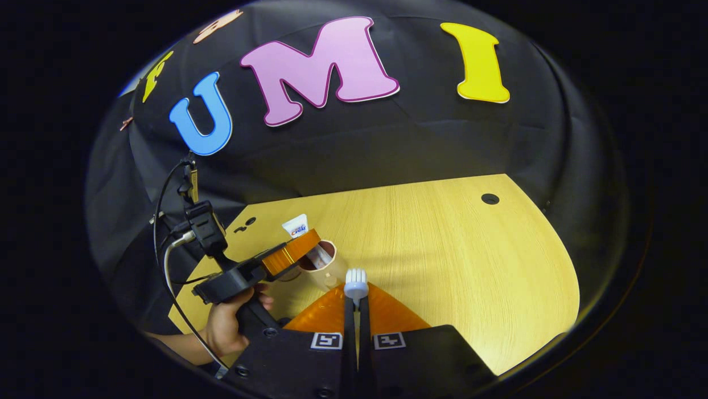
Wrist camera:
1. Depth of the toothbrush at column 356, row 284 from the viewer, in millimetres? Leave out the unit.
116
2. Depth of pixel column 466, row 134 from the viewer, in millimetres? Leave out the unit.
374
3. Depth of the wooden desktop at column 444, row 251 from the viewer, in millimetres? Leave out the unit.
306
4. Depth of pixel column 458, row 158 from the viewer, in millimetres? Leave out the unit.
437
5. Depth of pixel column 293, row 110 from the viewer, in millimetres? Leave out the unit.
393
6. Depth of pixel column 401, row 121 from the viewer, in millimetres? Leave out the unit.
391
